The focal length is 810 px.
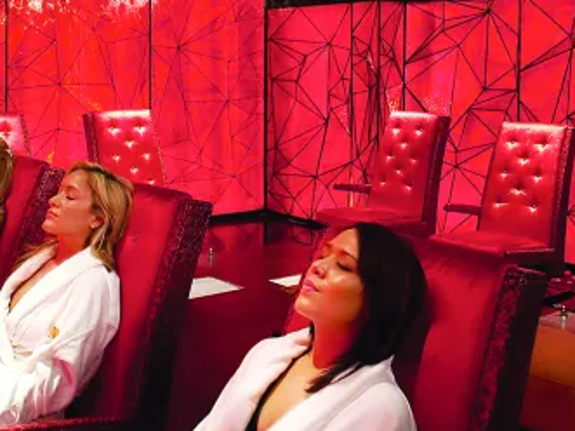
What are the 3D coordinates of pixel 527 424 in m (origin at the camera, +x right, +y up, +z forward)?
(0.74, -0.63, 2.63)

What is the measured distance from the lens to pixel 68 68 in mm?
7906

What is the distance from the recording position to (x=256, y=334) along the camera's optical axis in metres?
3.89

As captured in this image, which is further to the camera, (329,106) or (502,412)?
(329,106)

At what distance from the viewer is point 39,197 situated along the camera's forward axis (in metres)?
2.93

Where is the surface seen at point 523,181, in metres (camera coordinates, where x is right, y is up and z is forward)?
(1.33, 0.21, 4.63)

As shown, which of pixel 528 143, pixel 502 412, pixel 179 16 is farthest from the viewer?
pixel 179 16

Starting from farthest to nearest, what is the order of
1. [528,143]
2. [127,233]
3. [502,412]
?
[528,143], [127,233], [502,412]

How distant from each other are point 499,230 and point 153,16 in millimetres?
5059

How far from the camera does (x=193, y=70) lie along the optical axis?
348 inches

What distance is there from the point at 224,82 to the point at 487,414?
26.2 ft

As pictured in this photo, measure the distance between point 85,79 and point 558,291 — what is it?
5.10m

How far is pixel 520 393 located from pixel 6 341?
1.46 meters

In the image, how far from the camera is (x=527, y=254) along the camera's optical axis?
4.00 metres

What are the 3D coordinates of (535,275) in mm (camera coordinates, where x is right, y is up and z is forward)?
(435, -100, 1466)

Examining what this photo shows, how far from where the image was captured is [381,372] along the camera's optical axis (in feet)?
4.97

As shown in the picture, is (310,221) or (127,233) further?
(310,221)

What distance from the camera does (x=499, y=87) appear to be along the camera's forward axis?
7186 millimetres

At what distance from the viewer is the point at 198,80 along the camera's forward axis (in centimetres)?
891

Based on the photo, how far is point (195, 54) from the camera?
347 inches

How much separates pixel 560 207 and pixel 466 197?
10.2ft

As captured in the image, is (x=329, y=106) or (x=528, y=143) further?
(x=329, y=106)

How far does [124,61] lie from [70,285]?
639 cm
